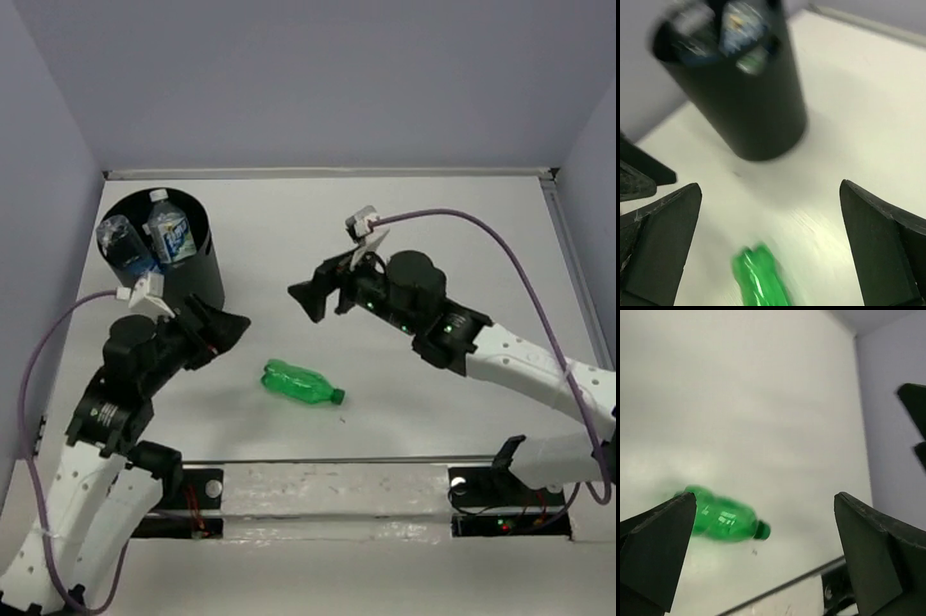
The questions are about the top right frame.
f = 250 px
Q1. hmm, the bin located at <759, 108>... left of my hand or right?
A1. Left

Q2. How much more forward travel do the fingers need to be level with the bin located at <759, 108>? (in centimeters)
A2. 20.5 cm

